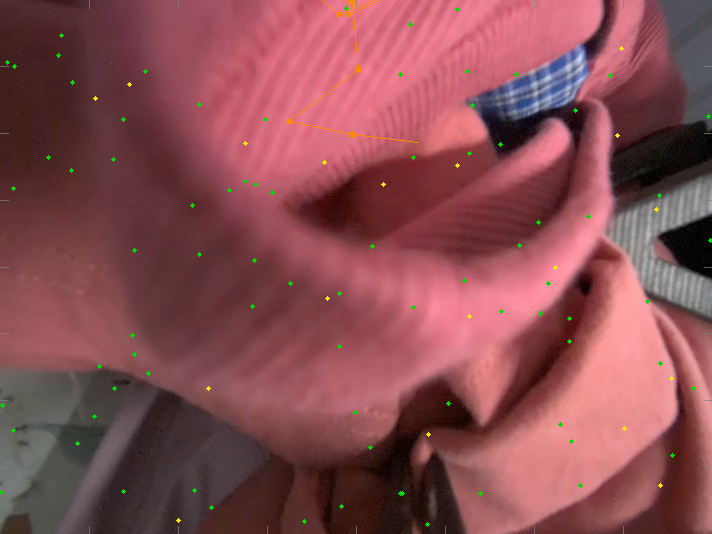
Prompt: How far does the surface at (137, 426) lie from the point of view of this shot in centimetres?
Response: 13.2

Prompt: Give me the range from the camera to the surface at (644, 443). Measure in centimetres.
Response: 8.2

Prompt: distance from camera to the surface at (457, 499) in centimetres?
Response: 8.4

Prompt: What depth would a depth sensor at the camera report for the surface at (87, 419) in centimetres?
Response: 13.9

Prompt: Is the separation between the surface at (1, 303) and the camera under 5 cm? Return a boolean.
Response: False

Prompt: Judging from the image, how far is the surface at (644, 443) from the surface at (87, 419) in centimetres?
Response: 16.1

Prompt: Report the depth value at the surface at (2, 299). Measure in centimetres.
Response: 7.2

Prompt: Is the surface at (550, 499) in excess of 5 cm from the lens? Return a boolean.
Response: True

